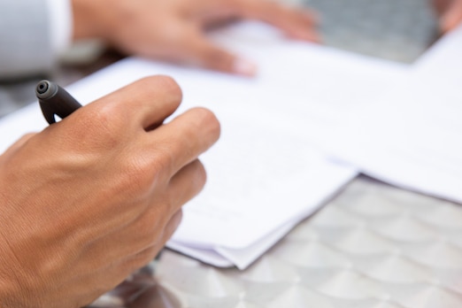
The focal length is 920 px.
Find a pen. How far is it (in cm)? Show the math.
Pixel: (55, 101)
Endpoints: (37, 85), (70, 113)
Apparent size = sqrt((70 - 37)^2 + (113 - 85)^2) = 43 px
Real size ≈ 2.0 cm
Depth = focal length * real size / apparent size = 920 * 2.0 / 43 = 42.8 cm
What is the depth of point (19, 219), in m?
0.421
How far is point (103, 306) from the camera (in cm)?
45.7
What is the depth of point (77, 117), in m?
0.429
